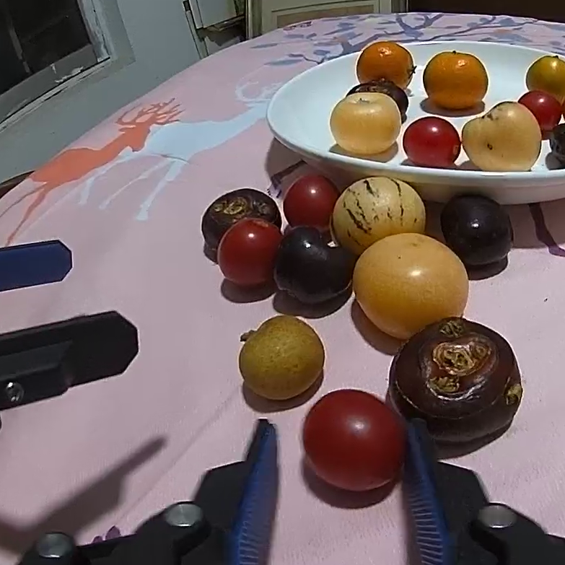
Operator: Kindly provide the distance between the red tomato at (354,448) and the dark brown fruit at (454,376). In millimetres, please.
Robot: 37
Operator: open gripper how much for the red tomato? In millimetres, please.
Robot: 28
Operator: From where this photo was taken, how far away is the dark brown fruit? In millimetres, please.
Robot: 127
